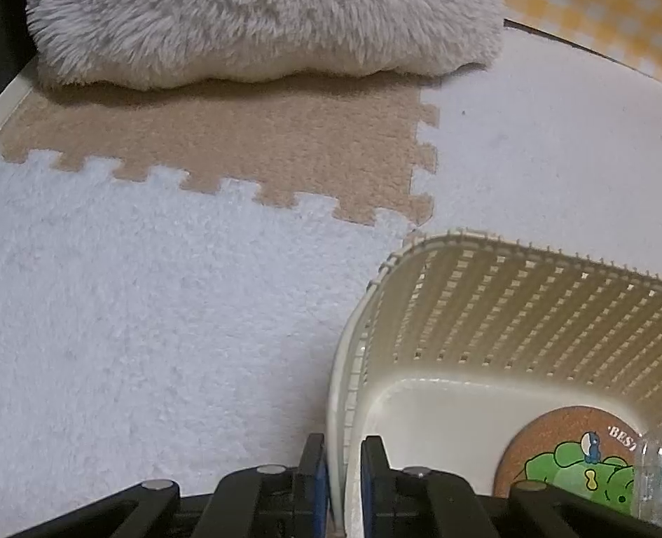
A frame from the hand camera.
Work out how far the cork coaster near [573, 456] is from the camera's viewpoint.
22.6 centimetres
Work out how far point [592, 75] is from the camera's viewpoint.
44.1 centimetres
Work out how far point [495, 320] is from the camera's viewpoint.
21.4 centimetres
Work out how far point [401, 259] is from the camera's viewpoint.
17.4 centimetres
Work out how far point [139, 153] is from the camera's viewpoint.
31.7 centimetres
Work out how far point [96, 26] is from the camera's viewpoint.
28.7 centimetres
